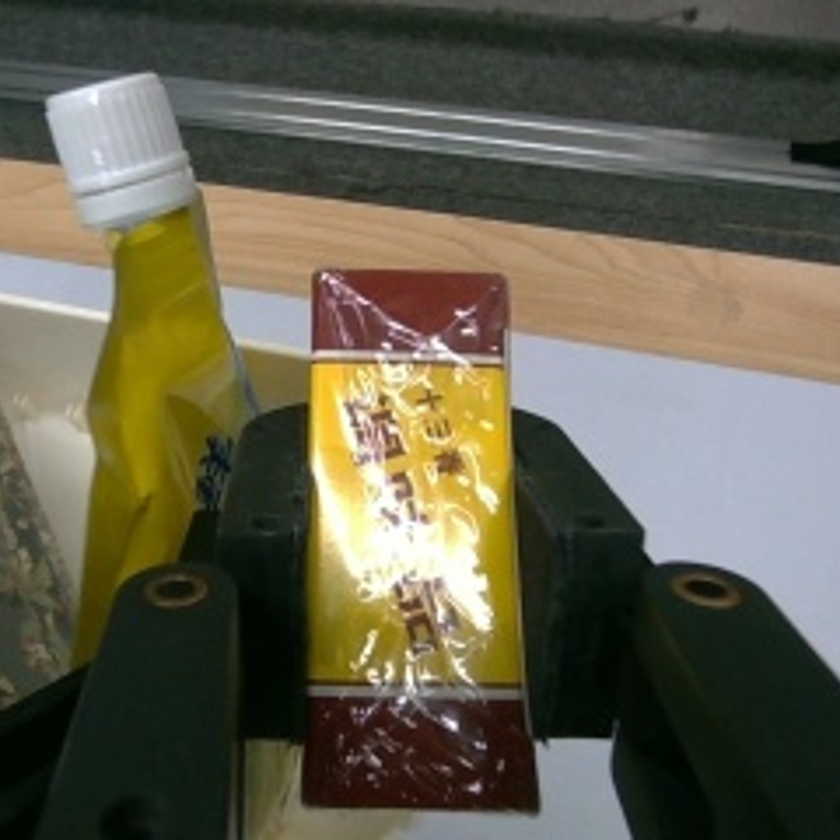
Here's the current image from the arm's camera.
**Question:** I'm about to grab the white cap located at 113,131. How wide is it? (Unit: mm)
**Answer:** approx. 19 millimetres

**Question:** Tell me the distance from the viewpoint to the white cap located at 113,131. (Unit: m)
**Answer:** approx. 0.117 metres

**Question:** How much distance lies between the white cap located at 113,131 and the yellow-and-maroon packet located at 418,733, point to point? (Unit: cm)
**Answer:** approx. 9.6 centimetres

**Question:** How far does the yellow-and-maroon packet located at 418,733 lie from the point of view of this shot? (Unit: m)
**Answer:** approx. 0.083 metres

